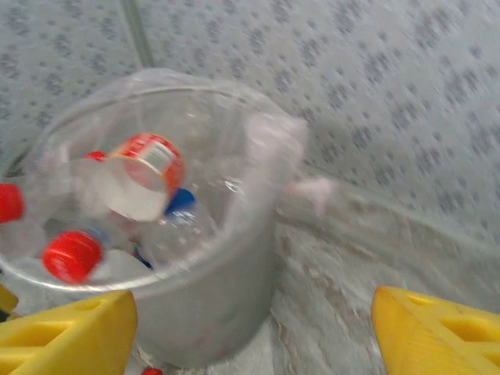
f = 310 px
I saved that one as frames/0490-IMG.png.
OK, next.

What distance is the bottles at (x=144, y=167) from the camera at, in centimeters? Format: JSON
{"estimate_cm": 23.7}
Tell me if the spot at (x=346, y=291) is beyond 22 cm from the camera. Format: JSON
{"estimate": true}
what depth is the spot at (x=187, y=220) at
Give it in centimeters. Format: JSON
{"estimate_cm": 25.8}
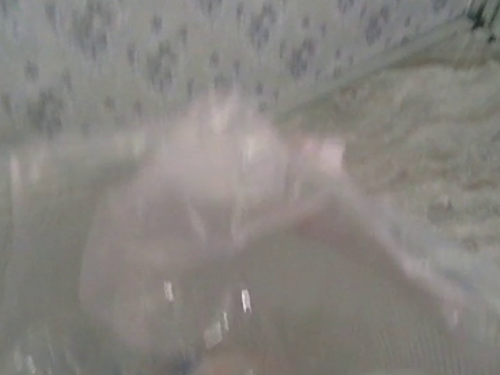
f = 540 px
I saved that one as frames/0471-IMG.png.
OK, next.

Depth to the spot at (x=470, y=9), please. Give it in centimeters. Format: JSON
{"estimate_cm": 76.7}
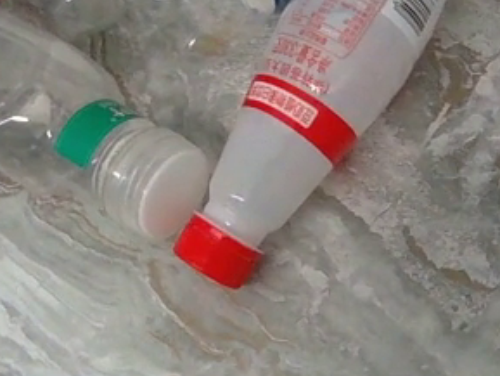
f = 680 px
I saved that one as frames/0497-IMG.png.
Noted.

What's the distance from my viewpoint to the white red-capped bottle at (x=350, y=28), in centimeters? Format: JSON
{"estimate_cm": 24.3}
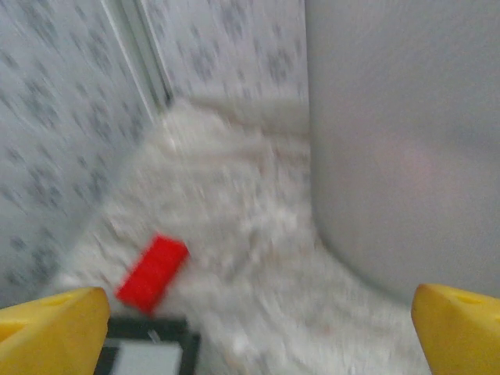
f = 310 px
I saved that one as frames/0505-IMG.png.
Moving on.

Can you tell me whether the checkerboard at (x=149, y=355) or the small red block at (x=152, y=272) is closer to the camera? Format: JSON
{"estimate": "checkerboard"}
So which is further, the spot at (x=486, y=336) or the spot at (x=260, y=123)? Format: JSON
{"estimate": "spot at (x=260, y=123)"}
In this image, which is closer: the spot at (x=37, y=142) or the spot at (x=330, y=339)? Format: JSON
{"estimate": "spot at (x=330, y=339)"}
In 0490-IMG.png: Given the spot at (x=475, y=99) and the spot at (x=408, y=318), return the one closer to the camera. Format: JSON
{"estimate": "spot at (x=408, y=318)"}
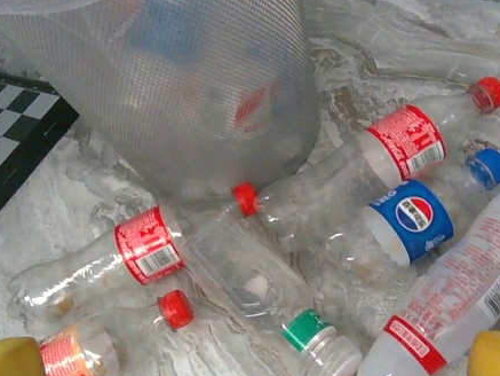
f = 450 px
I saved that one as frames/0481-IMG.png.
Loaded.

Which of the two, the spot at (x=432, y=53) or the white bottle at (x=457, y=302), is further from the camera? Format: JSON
{"estimate": "spot at (x=432, y=53)"}
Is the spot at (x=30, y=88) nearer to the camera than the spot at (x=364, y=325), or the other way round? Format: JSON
{"estimate": "spot at (x=364, y=325)"}
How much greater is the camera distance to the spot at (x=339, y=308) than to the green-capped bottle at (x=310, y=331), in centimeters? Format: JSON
{"estimate_cm": 5.2}
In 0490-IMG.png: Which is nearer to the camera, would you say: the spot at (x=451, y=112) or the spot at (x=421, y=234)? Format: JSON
{"estimate": "spot at (x=451, y=112)"}
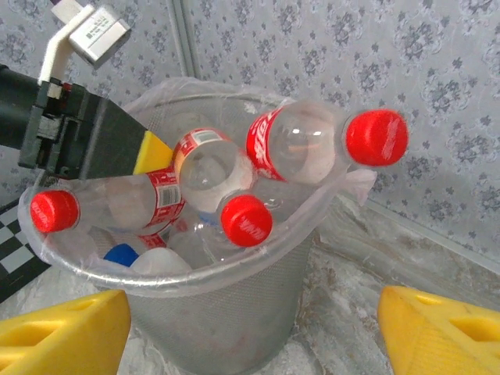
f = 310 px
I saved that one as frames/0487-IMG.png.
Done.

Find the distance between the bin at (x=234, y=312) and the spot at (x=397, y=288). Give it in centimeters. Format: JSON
{"estimate_cm": 19.1}
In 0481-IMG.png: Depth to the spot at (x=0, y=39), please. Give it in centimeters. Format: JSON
{"estimate_cm": 69.9}
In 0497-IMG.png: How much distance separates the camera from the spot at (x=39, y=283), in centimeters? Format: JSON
{"estimate_cm": 29.6}
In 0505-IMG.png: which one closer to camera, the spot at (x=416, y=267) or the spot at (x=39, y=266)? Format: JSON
{"estimate": "spot at (x=416, y=267)"}
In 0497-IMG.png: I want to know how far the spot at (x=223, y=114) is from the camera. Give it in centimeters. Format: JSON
{"estimate_cm": 30.3}
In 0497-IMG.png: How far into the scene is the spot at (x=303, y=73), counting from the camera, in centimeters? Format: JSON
{"estimate_cm": 24.3}
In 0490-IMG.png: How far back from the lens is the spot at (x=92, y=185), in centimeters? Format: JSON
{"estimate_cm": 25.5}
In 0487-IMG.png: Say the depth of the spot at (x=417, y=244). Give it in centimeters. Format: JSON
{"estimate_cm": 51.8}
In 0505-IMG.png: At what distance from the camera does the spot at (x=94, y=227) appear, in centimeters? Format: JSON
{"estimate_cm": 32.0}
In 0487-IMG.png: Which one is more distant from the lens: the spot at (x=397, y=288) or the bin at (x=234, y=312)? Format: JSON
{"estimate": "bin at (x=234, y=312)"}
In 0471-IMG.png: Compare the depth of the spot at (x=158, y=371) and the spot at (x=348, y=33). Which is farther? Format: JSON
{"estimate": "spot at (x=348, y=33)"}
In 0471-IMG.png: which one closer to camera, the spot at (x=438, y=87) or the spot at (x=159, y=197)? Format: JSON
{"estimate": "spot at (x=159, y=197)"}
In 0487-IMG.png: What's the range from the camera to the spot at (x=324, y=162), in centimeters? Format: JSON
{"estimate_cm": 22.2}
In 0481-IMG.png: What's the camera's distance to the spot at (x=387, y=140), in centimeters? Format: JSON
{"estimate_cm": 37.0}
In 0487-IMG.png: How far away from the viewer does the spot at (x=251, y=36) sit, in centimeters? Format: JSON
{"estimate_cm": 62.7}
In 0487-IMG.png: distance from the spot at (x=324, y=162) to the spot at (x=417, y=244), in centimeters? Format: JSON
{"estimate_cm": 39.3}
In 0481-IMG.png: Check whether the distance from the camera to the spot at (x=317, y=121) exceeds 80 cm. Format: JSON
{"estimate": false}
